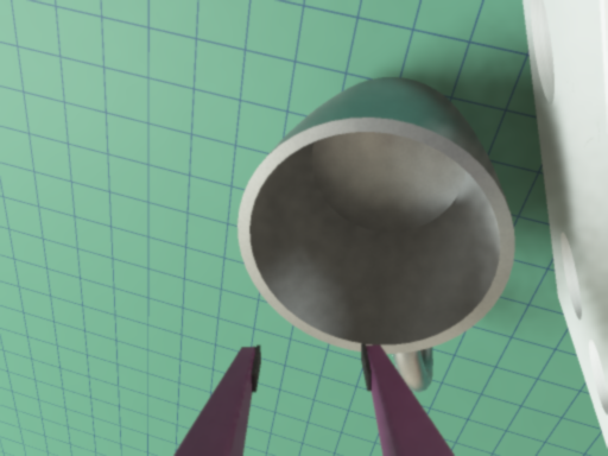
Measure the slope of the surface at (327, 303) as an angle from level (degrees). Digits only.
87

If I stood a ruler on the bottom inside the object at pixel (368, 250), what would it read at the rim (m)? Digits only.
0.063

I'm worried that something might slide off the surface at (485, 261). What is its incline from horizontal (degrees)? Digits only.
87

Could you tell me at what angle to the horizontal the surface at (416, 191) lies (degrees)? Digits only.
0

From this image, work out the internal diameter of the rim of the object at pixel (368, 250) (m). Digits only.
0.073

